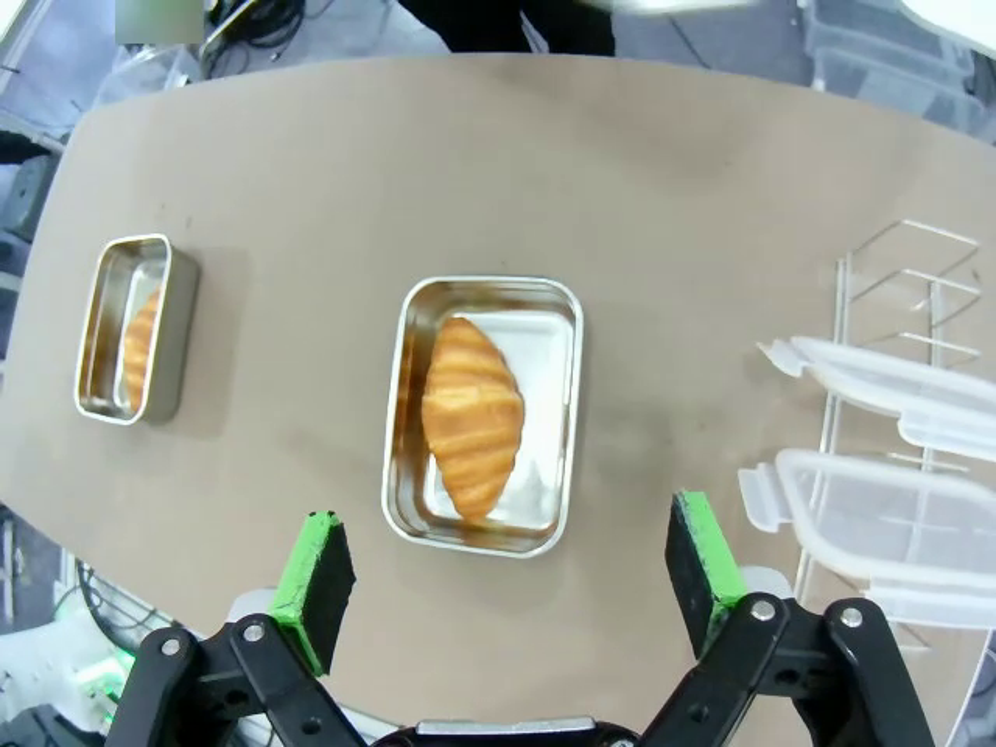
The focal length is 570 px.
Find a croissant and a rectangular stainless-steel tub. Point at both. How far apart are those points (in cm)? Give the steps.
Croissant: at (472, 400), depth ≈ 37.9 cm
Rectangular stainless-steel tub: at (531, 318), depth ≈ 42.6 cm
Gap across the image ≈ 7.4 cm
Depth gap = 42.6 − 37.9 = 4.7 cm
Distance = √(gap across the image² + depth gap²) = √(7.4² + 4.7²) = 8.8 cm
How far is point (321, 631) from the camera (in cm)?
10.5
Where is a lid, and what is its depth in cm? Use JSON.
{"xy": [873, 520], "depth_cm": 34.6}
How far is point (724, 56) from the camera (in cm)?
132.2
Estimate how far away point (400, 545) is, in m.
0.431
